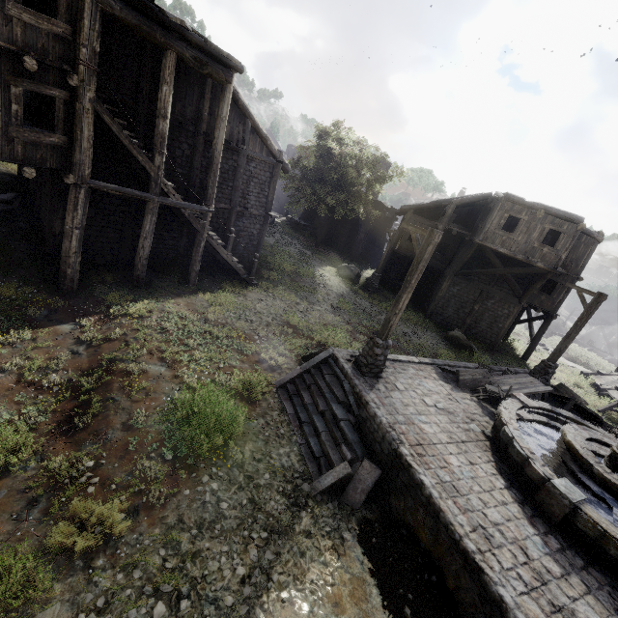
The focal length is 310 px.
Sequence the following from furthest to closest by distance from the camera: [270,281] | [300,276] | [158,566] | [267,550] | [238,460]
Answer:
1. [300,276]
2. [270,281]
3. [238,460]
4. [267,550]
5. [158,566]

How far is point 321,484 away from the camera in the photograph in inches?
287

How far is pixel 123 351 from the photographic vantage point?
9352 mm

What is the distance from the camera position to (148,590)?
4773 millimetres

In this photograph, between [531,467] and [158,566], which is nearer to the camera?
[158,566]

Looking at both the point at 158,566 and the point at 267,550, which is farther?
the point at 267,550

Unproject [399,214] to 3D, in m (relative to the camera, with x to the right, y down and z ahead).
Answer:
(7.87, -8.20, 26.92)

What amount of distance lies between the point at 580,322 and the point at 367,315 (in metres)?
10.4

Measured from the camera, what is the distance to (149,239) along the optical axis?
1239 centimetres

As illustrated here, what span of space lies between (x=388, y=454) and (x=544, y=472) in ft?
11.7

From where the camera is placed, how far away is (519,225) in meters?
18.7

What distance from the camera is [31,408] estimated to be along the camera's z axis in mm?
7266

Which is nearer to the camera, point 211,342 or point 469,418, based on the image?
point 469,418

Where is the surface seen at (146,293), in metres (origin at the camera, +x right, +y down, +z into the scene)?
(-6.78, -0.66, 12.88)

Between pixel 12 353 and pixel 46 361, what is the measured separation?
2.64ft

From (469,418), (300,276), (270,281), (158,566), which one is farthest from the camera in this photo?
(300,276)

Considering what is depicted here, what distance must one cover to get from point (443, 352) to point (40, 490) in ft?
54.2

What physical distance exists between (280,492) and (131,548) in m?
2.95

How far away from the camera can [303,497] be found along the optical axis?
7.07 m

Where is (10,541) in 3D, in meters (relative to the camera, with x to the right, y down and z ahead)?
(-4.74, 3.68, 4.90)

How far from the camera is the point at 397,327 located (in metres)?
19.8

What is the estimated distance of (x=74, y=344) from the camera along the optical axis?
9.41 m

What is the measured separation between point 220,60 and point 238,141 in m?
4.36
